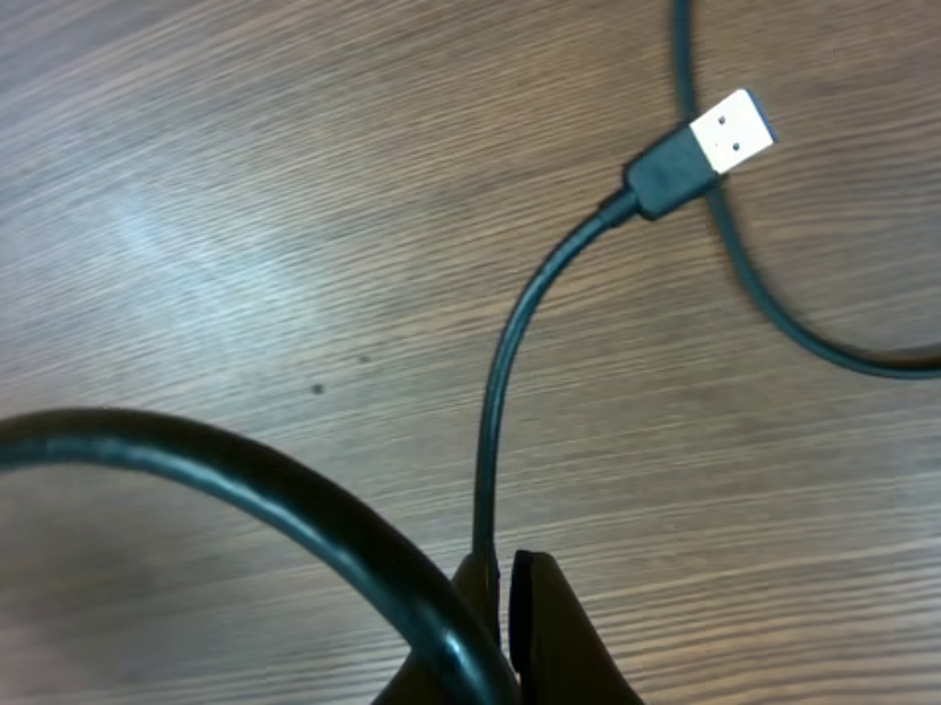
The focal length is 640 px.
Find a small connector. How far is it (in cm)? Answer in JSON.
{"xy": [694, 165], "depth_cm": 12.0}
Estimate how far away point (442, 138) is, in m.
0.240
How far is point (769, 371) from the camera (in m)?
0.236
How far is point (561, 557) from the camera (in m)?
0.264
